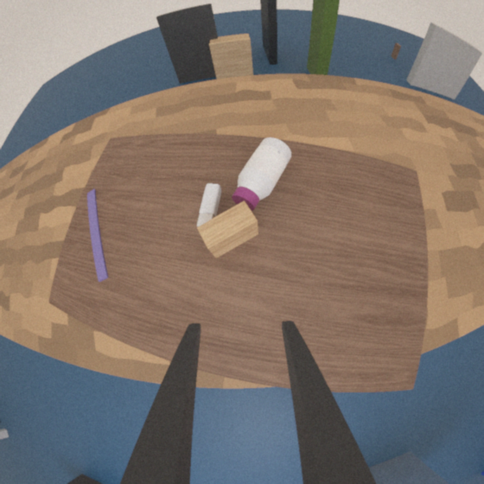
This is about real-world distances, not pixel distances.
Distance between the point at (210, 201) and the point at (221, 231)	6 cm
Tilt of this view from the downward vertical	18°
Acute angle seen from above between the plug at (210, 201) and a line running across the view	81°
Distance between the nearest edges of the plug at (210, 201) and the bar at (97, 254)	15 cm
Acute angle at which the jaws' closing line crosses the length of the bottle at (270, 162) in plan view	59°
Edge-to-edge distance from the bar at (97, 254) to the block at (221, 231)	15 cm
